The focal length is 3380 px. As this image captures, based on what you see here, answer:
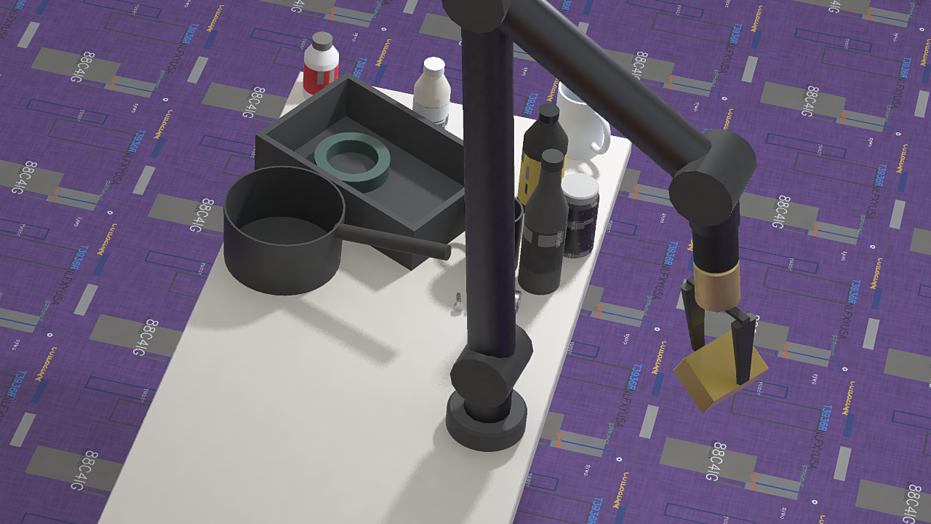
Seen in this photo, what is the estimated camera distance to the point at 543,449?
213.10 inches

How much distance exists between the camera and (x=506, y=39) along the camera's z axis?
4099mm

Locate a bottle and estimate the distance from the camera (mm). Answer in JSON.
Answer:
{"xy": [544, 229], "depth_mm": 4660}

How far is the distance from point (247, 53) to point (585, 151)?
51.41 inches

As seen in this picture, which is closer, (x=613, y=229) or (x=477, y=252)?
(x=477, y=252)

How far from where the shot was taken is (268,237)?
4787 mm

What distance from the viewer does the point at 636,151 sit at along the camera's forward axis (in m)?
5.98

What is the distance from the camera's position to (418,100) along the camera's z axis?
4.89 metres

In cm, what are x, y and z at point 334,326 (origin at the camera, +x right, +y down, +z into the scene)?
(-18.1, 8.9, 466.6)

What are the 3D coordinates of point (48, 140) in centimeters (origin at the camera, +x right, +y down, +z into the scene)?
(-72.8, -21.3, 589.4)

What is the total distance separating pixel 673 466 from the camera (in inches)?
212.74

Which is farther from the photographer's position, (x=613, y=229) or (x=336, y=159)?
(x=613, y=229)

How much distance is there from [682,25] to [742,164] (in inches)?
86.53

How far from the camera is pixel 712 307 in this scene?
420.3 cm

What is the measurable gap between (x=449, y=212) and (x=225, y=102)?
4.321 ft

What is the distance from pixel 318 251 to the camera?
183.83 inches

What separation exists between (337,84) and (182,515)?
832mm
